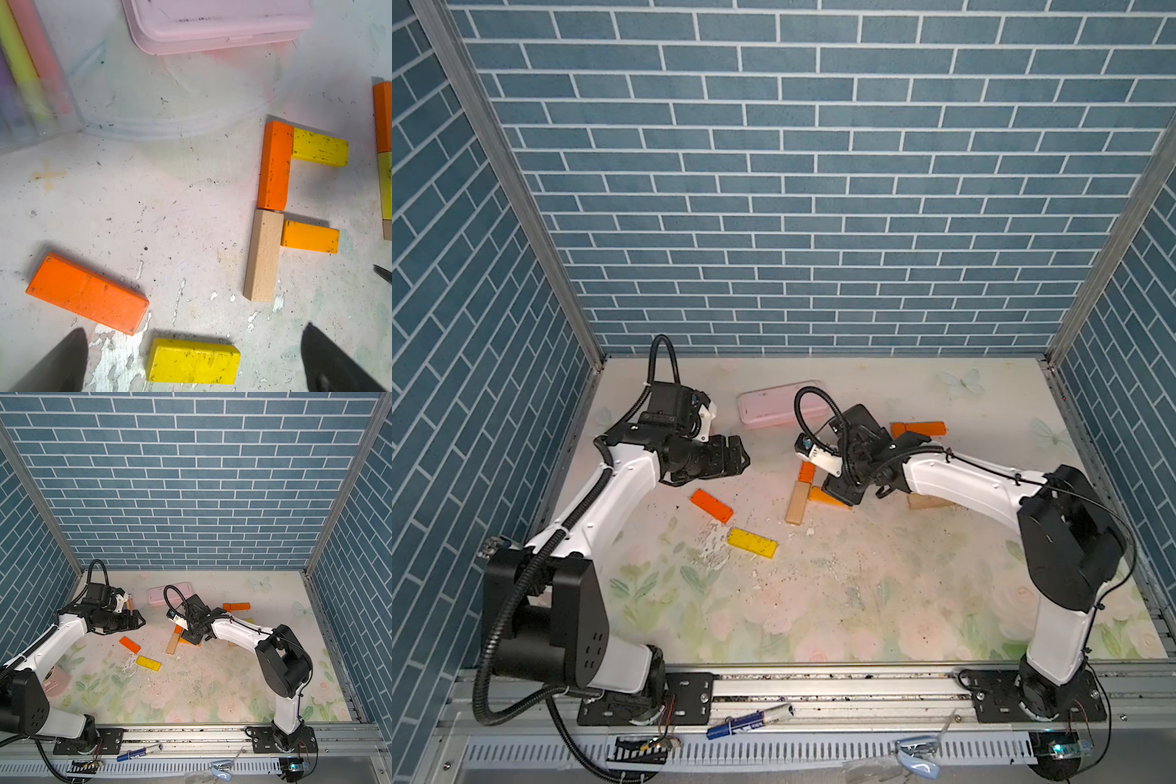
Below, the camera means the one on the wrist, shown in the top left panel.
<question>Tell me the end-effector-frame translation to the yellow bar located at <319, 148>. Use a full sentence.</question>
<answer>Using the gripper's own axes, the move from the fingertips to the yellow bar located at <319, 148> is 146 millimeters to the right, 7 millimeters up and 207 millimeters forward.</answer>
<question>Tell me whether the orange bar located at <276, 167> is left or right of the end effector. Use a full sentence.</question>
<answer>Relative to the end effector, the orange bar located at <276, 167> falls on the right.</answer>
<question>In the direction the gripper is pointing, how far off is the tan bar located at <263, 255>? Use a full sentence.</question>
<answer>Only counting the approach direction, the tan bar located at <263, 255> is forward of the fingertip plane by 132 millimeters.</answer>
